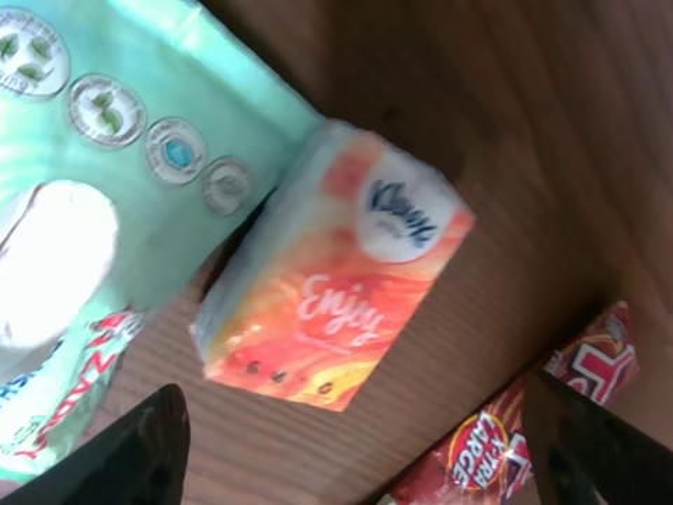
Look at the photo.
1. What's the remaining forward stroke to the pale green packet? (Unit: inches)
0.6 in
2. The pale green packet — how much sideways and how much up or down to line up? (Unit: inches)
2.1 in to the left, then 2.5 in up
